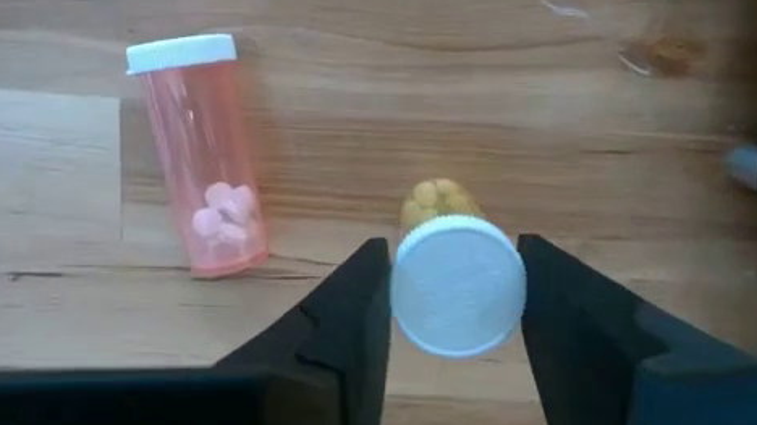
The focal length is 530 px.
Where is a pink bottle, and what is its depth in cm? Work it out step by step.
Location: (204, 154)
Edges: (178, 37), (215, 276)
Apparent size = √((215 - 178)² + (276 - 37)²) = 242 px
True size ≈ 7.1 cm
Distance from the camera = focal length · true size / apparent size = 530 · 7.1 / 242 = 15.5 cm
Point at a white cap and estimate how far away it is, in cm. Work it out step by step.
Location: (456, 288)
Edges: (458, 215), (458, 357)
Apparent size = 357 - 215 = 142 px
True size ≈ 2.6 cm
Distance from the camera = focal length · true size / apparent size = 530 · 2.6 / 142 = 9.7 cm
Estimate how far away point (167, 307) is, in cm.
16.9
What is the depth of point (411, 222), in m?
0.159
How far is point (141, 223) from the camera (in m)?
0.164
